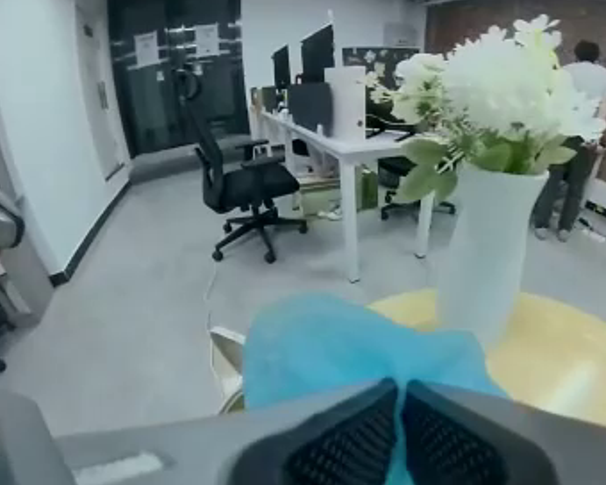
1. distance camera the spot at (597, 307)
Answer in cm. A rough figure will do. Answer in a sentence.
The distance between the lens and the spot at (597, 307) is 89 centimetres.
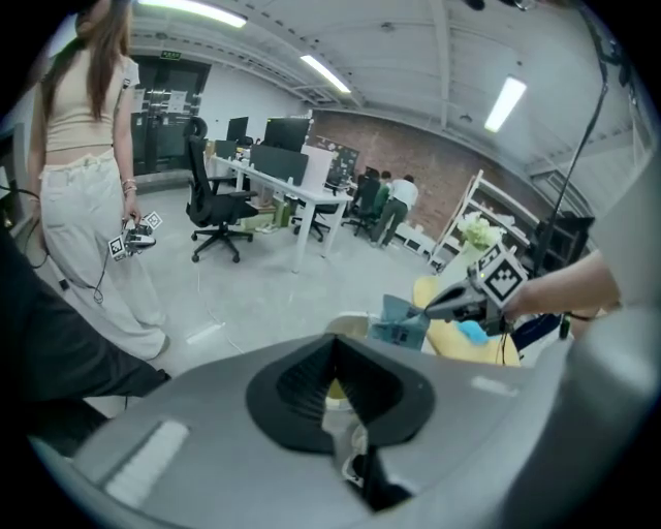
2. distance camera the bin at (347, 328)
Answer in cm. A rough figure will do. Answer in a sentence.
The distance between the lens and the bin at (347, 328) is 53 centimetres.
